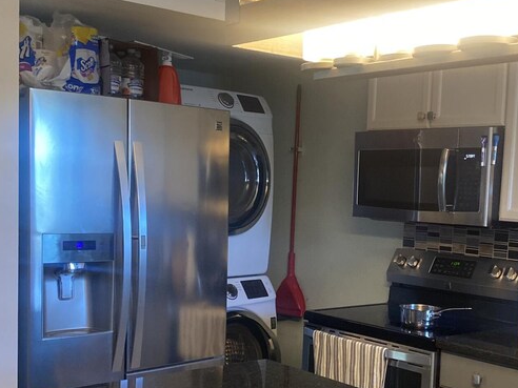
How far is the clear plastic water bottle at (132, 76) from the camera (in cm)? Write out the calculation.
Endpoints: (133, 48), (131, 98)
Actual size: about 22.2 cm
Size in pixels = sqrt((133 - 131)^2 + (98 - 48)^2) = 50 px
Focal length: about 770 px
Depth = focal length * actual size / size in pixels = 770 * 22.2 / 50 = 341.9 cm
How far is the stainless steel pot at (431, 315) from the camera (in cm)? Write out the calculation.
Endpoints: (400, 306), (472, 311)
Actual size: about 29.8 cm
Size in pixels = sqrt((472 - 400)^2 + (311 - 306)^2) = 72 px
Depth = focal length * actual size / size in pixels = 770 * 29.8 / 72 = 318.7 cm
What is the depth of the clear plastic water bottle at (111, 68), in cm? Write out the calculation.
Endpoints: (111, 42), (111, 95)
Actual size: about 23.3 cm
Size in pixels = 95 - 42 = 53 px
Depth = focal length * actual size / size in pixels = 770 * 23.3 / 53 = 338.5 cm
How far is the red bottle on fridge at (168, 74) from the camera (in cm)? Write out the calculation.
Endpoints: (169, 52), (169, 104)
Actual size: about 24.4 cm
Size in pixels = 104 - 52 = 52 px
Depth = focal length * actual size / size in pixels = 770 * 24.4 / 52 = 361.3 cm
